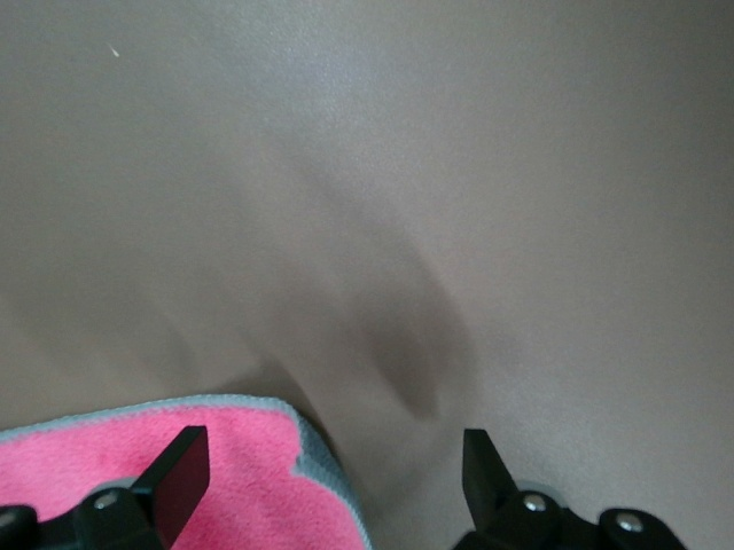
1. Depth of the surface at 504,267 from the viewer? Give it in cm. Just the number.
16
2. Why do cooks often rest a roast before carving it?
To help it keep its juices
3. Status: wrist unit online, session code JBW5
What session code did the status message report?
The code is JBW5.
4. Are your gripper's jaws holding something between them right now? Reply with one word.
No
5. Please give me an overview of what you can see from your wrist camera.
A plain greyish-beige surface fills most of the view, with soft shadows falling across it. At the lower left is a fuzzy pink cloth with a grey-blue edge. Two black gripper fingers with metal screws reach in from the bottom corners.
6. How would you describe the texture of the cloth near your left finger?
It looks soft and fuzzy, like plush microfibre.
